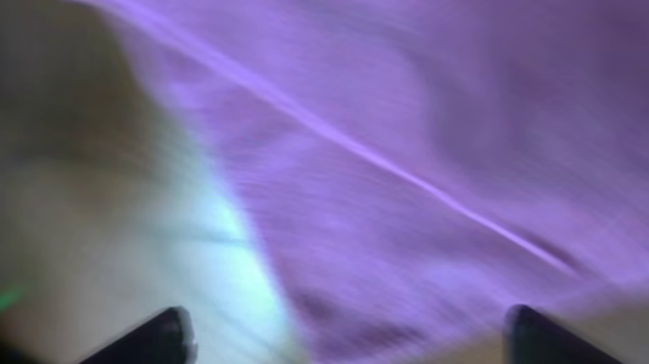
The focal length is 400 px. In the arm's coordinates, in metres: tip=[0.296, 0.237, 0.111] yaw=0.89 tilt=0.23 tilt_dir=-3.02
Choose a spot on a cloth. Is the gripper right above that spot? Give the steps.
Cloth: pixel (465, 126)
Going straight down, the gripper lands at: (382, 198)
Error right in the picture ≈ 0.039 m
Error up in the picture ≈ 0.039 m
Picture right, in the arm's axes = (cos(yaw), sin(yaw)) = (cos(0.89), sin(0.89)) = (0.629, 0.777)
Picture up, in the arm's axes = (-sin(yaw), cos(yaw)) = (-0.777, 0.629)
Move = error right × picture right + error up × picture up = 0.039 × (0.629, 0.777) + 0.039 × (-0.777, 0.629) = (-0.006, 0.055) m
New position = tip + move = (0.296, 0.237) + (-0.006, 0.055) = (0.290, 0.292) m
Distance to move = √((-0.006)² + 0.055²) = 0.055 m
Lined up (within 0.02 m)? 0.055 ≥ 0.02, so no
